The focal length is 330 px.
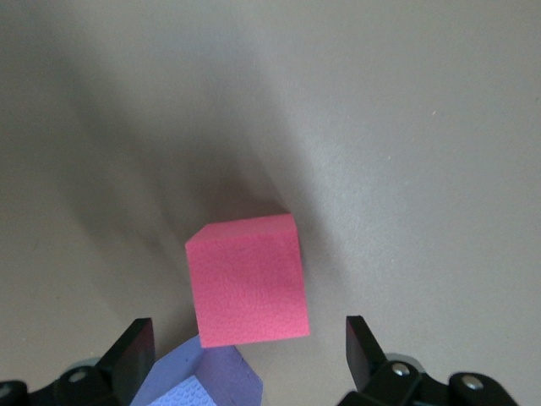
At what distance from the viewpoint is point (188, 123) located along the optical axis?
221 mm

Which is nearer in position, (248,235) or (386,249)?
(248,235)

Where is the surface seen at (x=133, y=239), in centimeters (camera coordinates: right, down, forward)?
(-9.8, 2.5, 23.0)

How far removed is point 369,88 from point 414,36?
4.3 cm

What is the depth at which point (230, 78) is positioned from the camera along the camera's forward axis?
217 millimetres

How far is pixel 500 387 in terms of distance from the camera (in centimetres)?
9.5

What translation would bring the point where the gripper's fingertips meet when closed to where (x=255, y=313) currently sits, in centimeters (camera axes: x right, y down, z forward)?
(0.2, -0.3, 0.7)

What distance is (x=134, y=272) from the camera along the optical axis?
0.762ft

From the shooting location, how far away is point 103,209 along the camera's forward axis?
22.8cm

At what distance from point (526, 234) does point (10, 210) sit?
36.1 cm

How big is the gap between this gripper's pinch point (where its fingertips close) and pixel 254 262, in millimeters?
30

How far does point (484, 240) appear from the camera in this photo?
22.4cm

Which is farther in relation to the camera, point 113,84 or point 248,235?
point 113,84

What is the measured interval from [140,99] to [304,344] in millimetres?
206

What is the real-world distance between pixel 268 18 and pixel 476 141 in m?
0.16

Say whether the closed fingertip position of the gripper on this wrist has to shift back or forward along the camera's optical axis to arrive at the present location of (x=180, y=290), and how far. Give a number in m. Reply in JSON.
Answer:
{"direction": "forward", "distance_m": 0.069}

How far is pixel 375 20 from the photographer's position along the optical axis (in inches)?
8.33

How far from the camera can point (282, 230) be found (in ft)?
0.56

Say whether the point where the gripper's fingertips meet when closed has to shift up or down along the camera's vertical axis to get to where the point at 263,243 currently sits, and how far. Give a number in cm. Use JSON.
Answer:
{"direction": "up", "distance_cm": 4.0}

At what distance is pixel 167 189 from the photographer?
226 millimetres

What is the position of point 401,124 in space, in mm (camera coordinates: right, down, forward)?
(86, -53, 218)

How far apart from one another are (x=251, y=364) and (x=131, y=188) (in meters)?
0.15

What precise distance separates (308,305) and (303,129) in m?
0.12

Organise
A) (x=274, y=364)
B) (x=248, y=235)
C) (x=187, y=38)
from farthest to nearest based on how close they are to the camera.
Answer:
(x=274, y=364)
(x=187, y=38)
(x=248, y=235)

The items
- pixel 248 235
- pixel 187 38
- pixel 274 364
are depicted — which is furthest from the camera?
pixel 274 364

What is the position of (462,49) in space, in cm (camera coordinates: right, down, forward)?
(12.5, -10.1, 21.2)

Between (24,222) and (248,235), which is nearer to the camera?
(248,235)
